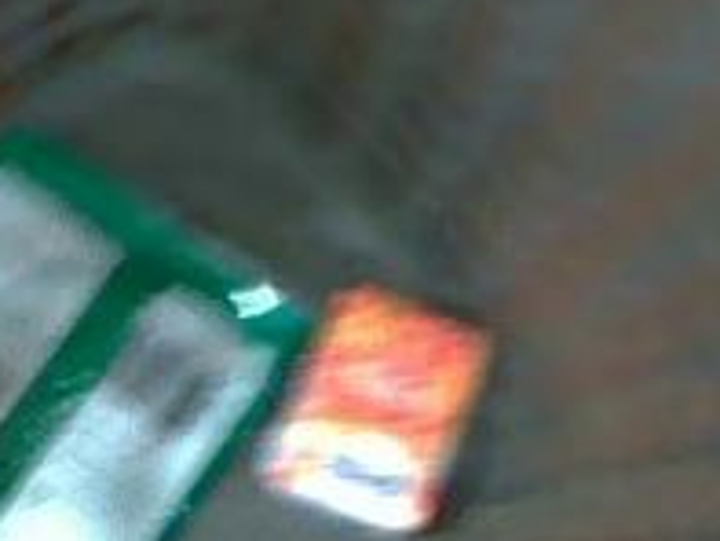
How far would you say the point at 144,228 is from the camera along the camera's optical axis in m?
0.452

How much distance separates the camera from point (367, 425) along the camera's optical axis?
1.365ft

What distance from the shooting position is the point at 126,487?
1.370ft

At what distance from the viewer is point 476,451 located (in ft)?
1.415

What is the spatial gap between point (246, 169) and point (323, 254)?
4.6 cm

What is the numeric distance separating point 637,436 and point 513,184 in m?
0.086

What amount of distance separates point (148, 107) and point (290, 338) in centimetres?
11.1

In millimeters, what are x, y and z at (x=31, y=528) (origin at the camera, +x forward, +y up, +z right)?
(407, -90, -115)

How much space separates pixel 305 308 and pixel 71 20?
0.450 feet

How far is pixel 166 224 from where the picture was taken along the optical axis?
456 millimetres

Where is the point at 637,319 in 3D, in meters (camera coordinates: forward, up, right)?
(0.350, -0.014, 0.080)

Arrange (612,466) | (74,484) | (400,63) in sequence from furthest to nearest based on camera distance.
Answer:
(74,484) > (400,63) > (612,466)

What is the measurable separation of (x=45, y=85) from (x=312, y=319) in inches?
5.40

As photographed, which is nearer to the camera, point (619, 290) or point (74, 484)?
point (619, 290)

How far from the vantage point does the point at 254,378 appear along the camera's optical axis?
0.438 metres

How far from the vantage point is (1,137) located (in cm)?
45.2

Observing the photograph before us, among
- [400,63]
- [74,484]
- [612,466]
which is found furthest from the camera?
[74,484]

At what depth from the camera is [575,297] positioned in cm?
37.9

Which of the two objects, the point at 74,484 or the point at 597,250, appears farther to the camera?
the point at 74,484

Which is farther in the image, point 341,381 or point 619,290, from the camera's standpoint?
point 341,381

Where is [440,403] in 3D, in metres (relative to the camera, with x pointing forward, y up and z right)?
(0.419, -0.047, 0.027)

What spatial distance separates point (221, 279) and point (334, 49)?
3.91 inches

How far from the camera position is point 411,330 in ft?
1.407
